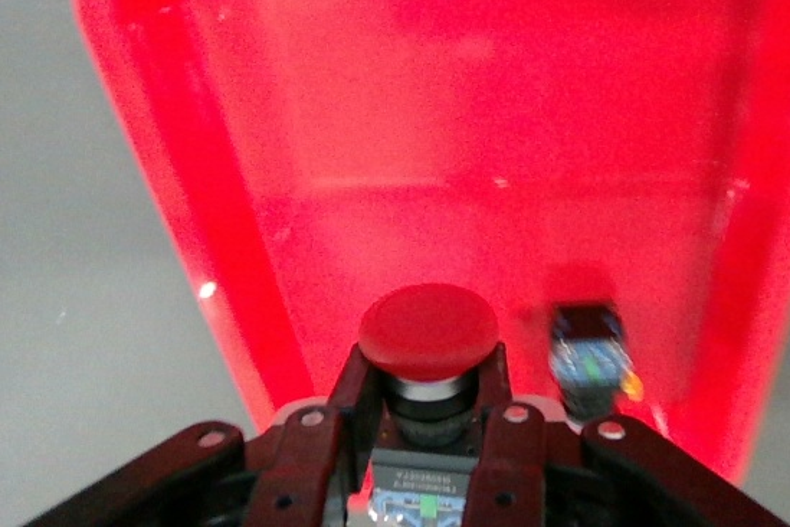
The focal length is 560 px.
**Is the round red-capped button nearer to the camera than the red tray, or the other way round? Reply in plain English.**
Of the red tray and the round red-capped button, nearest the camera position is the round red-capped button.

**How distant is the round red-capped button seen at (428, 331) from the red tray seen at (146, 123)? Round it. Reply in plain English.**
Between the red tray and the round red-capped button, the distance is 15 cm.

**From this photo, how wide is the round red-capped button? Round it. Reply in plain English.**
The round red-capped button is roughly 4 cm across.

